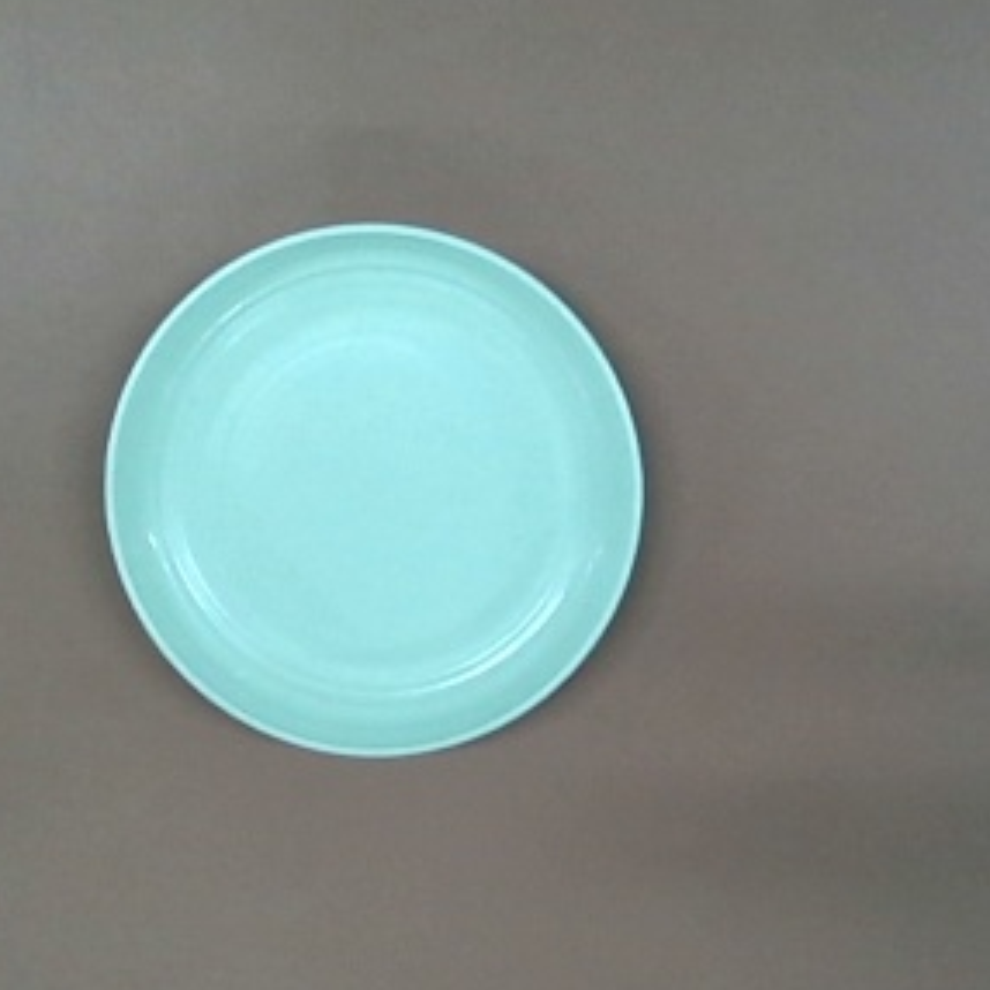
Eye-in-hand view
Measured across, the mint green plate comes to 0.198 meters.
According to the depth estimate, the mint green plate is 0.514 meters from the camera.
